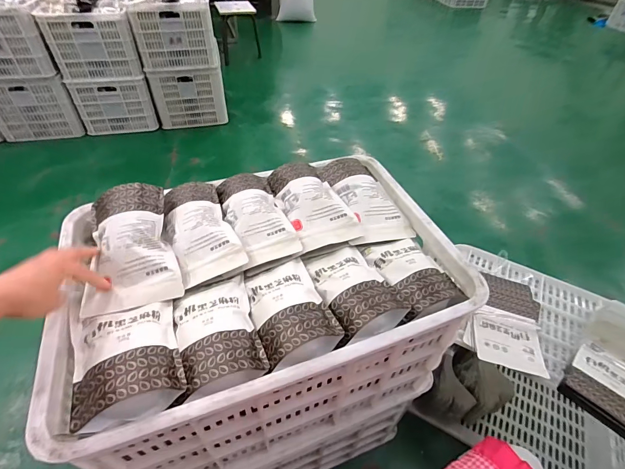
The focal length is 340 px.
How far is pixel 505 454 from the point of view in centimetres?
53.0

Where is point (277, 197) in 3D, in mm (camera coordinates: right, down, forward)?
(-66, -70, 654)

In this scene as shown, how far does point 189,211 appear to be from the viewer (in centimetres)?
58.9

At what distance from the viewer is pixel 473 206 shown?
5.844 feet

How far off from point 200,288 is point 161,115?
2.09 metres

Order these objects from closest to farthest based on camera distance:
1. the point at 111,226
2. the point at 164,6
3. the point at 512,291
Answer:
the point at 111,226 < the point at 512,291 < the point at 164,6

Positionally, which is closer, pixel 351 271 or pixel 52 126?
pixel 351 271

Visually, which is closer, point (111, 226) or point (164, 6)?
point (111, 226)

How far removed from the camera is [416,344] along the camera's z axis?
21.92 inches

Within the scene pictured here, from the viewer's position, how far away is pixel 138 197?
561mm

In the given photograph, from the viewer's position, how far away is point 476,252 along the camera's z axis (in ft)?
3.15

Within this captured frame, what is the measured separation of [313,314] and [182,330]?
177 mm

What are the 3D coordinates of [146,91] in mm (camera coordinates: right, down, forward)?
(-1027, -880, 2130)

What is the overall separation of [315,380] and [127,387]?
0.793ft

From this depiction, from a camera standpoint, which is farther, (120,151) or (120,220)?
(120,151)

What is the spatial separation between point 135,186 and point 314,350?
39.4 centimetres

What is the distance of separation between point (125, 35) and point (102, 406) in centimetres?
216.1

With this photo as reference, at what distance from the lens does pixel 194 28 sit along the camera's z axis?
6.468 ft

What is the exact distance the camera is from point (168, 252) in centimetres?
53.0

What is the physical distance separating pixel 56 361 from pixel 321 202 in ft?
1.45

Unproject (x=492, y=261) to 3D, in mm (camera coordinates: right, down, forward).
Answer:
(489, 74, 935)

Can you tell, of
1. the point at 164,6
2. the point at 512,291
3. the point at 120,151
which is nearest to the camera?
the point at 512,291

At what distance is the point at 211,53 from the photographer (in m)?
2.08
